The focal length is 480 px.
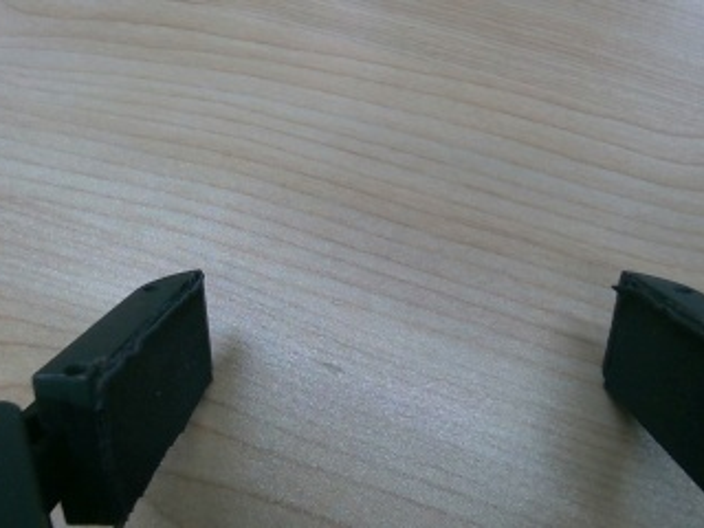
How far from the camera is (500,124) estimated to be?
0.431 feet

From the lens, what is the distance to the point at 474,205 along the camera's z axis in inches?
4.70

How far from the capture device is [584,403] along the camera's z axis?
0.318ft

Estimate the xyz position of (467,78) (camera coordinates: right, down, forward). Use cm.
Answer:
(3.4, -5.5, 14.0)

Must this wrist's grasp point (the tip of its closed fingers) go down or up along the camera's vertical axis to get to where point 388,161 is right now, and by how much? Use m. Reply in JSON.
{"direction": "up", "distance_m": 0.033}

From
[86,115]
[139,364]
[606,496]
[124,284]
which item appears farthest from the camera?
[86,115]

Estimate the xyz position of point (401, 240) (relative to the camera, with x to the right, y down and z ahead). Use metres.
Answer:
(0.012, -0.006, 0.115)

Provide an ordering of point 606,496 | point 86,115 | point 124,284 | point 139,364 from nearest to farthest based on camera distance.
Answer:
1. point 139,364
2. point 606,496
3. point 124,284
4. point 86,115

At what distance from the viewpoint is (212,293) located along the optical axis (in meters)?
0.11

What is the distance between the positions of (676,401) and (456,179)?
2.80 inches

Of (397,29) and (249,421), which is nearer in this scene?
(249,421)

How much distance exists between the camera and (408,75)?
0.462ft

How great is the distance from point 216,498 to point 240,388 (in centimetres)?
2.1

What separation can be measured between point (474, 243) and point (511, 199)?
17 mm

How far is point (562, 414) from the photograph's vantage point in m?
0.10

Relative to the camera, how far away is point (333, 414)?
0.10 meters

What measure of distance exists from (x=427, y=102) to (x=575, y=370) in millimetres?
82

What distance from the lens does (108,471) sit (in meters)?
0.06

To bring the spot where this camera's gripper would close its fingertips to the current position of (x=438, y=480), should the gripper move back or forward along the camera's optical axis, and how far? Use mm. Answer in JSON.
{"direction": "back", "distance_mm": 21}

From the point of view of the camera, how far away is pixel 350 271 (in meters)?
0.11

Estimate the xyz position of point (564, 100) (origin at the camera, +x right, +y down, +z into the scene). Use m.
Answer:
(0.061, -0.047, 0.135)

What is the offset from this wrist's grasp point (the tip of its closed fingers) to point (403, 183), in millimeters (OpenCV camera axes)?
(2, -27, 11)

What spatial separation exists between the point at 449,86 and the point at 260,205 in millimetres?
66

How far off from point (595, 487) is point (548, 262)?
4.8 centimetres

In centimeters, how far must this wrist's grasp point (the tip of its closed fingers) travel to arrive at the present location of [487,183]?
3.7

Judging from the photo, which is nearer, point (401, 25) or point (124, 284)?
point (124, 284)

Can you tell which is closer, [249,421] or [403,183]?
[249,421]
